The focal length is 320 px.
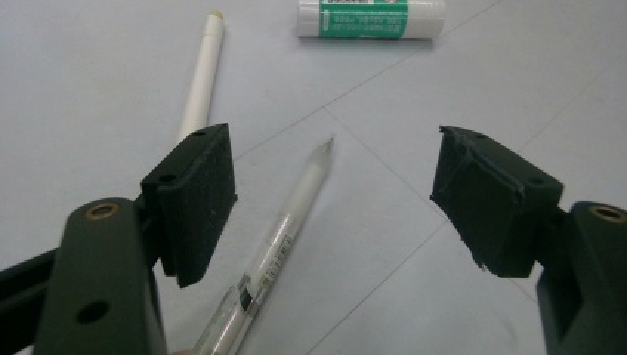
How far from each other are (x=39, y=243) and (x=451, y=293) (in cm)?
18.3

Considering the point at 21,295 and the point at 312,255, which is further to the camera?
the point at 312,255

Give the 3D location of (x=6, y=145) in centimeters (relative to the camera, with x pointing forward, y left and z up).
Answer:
(16.6, 16.0, 1.7)

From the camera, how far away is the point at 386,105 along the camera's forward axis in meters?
0.19

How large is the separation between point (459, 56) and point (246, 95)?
14.6cm

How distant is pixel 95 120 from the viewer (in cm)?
17.7

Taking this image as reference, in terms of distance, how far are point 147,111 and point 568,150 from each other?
241mm

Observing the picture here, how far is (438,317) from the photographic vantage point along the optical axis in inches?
5.24

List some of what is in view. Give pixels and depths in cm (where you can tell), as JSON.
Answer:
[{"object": "white pen", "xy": [201, 79], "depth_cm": 18.7}, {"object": "green-and-white glue stick", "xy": [373, 18], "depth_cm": 20.5}, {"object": "clear-barrelled pen", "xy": [290, 222]}]

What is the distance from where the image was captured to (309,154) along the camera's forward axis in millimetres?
172

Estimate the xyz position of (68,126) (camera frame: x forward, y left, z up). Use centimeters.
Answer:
(17.4, 13.4, 2.8)

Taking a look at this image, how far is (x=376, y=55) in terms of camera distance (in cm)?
21.5

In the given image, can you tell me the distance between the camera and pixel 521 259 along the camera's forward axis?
0.08 m

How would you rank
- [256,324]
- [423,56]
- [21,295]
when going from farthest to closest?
[423,56] → [256,324] → [21,295]

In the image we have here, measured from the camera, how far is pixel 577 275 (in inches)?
2.35

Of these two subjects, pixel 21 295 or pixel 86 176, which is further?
pixel 86 176

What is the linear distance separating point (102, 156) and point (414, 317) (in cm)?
17.0

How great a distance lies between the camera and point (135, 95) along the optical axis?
0.19 metres
